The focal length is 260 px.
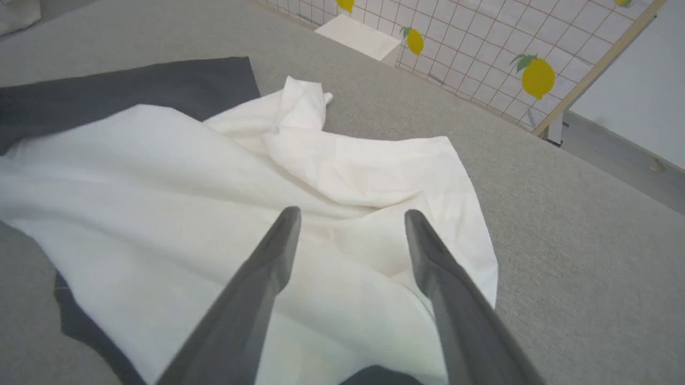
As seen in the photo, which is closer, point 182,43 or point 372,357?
point 372,357

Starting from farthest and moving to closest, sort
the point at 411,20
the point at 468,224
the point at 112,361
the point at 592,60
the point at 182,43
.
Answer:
1. the point at 411,20
2. the point at 592,60
3. the point at 182,43
4. the point at 468,224
5. the point at 112,361

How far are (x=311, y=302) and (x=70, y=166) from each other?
0.19 metres

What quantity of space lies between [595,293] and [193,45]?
0.44 metres

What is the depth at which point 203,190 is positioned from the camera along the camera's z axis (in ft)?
0.59

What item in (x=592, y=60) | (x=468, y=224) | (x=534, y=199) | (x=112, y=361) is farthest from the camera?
(x=592, y=60)

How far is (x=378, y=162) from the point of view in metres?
0.21

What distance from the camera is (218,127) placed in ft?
0.69

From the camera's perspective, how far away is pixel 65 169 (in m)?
0.17

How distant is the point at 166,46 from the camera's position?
291 millimetres

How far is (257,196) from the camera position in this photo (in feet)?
0.59

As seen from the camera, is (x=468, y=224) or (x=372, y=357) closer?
(x=372, y=357)

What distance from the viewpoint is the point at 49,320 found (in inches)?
5.84

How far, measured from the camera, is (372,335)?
0.14 m

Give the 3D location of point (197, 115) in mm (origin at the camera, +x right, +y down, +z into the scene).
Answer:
(-125, -66, 227)

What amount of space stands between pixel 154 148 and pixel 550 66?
811mm

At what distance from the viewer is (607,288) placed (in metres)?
0.19

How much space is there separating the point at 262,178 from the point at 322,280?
3.15 inches

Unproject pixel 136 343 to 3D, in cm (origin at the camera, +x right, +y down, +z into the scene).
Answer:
(-11.2, 8.4, 14.0)

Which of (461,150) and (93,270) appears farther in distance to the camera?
(461,150)

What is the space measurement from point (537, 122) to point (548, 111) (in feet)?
0.13

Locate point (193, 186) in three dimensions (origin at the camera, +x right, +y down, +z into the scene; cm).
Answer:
(-10.0, -0.3, 17.8)
